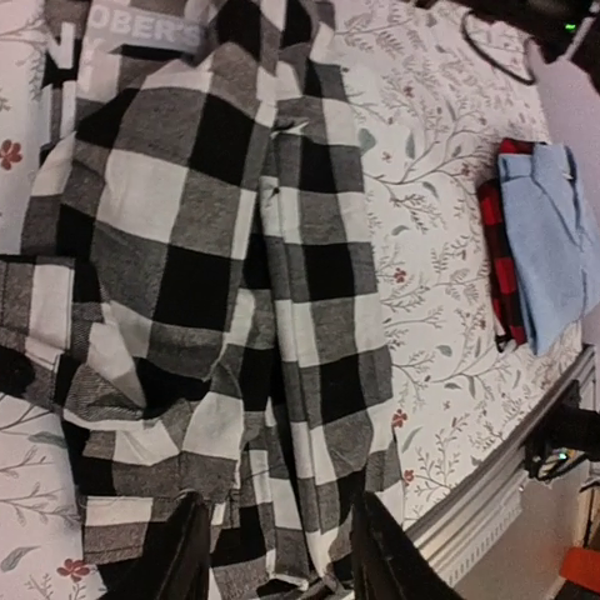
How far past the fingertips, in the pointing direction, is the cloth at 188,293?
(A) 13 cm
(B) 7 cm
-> (A)
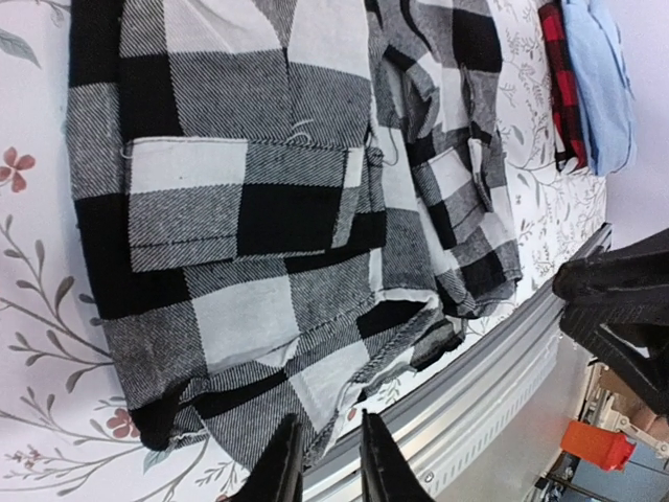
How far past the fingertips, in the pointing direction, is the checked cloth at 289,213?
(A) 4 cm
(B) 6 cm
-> (B)
